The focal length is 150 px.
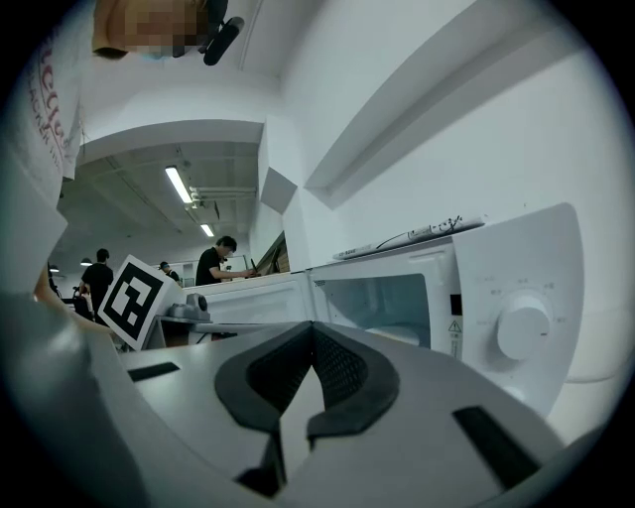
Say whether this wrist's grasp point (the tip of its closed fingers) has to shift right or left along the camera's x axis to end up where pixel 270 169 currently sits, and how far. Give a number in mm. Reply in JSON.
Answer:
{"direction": "left", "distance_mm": 259}

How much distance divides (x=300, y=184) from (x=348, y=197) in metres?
0.29

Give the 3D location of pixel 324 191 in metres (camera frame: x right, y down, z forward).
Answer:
(0.049, -0.359, 0.874)

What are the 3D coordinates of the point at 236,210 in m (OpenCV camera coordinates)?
(-2.215, -1.117, 3.799)

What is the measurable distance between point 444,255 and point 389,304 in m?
0.42

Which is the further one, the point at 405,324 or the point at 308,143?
the point at 308,143

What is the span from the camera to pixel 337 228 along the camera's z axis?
2.762 feet

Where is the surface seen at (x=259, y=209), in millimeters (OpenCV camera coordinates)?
(-1056, -763, 2619)

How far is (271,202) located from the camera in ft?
3.54

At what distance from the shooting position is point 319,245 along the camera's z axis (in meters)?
0.78

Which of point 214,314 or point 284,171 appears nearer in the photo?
point 214,314

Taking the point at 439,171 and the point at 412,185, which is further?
the point at 412,185

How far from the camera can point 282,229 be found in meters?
1.44

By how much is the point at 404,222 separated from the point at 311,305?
0.42m

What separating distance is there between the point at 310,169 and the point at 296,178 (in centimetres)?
12.3

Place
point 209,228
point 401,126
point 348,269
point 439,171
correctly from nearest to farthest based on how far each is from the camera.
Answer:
point 348,269, point 439,171, point 401,126, point 209,228

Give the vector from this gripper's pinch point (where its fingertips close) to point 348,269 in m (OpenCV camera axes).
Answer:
(0.063, -0.021, 0.153)

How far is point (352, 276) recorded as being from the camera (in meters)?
0.25

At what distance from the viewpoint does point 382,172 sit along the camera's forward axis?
0.54 metres

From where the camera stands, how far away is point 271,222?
72.62 inches

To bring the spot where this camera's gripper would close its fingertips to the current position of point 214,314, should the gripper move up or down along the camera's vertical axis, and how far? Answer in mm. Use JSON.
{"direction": "down", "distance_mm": 89}

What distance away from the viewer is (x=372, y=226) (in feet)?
2.06

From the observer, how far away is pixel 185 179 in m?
2.22

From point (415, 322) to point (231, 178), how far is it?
3595mm

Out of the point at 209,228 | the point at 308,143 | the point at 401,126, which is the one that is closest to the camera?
the point at 401,126

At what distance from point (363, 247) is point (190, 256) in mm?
5783

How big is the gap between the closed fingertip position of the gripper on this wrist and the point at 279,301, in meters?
0.27
